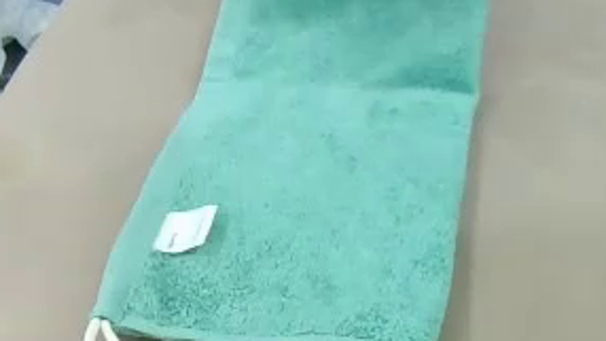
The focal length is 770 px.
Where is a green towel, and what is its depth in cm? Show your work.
Pixel: (325, 128)
Edges: (191, 104), (465, 162)
Size in the image = sqrt((465 - 191)^2 + (162 - 104)^2) = 280 px
Actual size ≈ 17.9 cm
Distance from the camera = focal length * actual size / size in the image = 770 * 17.9 / 280 = 49.2 cm
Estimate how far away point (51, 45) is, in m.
0.542
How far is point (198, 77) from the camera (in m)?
0.513
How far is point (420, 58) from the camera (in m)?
0.495
